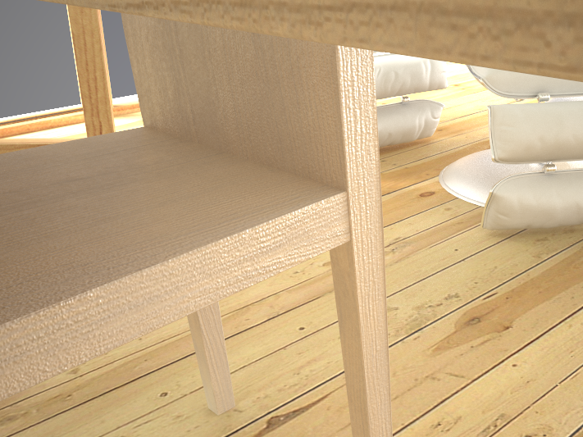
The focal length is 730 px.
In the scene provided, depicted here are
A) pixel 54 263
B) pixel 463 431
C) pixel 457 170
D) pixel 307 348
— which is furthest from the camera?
pixel 457 170

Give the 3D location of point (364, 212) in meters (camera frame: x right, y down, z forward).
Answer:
(0.07, -0.01, 0.67)

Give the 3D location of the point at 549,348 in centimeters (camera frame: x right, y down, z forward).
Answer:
(43, 22, 119)

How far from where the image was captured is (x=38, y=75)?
2.12 metres

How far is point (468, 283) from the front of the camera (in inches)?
56.1

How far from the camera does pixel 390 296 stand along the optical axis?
4.55 feet

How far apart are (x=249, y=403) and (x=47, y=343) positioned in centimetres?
66

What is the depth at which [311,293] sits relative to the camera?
4.64ft

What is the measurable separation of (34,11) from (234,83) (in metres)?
1.56

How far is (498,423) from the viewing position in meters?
1.02

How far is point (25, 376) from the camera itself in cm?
47

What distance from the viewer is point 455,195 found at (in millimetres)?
1893

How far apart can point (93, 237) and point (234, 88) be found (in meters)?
0.23

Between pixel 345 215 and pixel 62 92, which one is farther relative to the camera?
pixel 62 92

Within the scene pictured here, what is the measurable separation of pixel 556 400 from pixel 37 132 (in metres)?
1.69

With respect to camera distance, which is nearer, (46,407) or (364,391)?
(364,391)

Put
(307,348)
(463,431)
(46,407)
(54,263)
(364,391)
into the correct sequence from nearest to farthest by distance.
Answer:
(54,263)
(364,391)
(463,431)
(46,407)
(307,348)

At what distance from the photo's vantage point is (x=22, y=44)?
6.87ft

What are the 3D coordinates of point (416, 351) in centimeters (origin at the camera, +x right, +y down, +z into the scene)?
(21, 22, 120)

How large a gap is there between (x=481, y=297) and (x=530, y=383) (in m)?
0.29

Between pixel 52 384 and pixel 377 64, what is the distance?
135 cm

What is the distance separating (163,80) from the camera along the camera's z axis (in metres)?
0.82

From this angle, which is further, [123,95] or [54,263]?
[123,95]
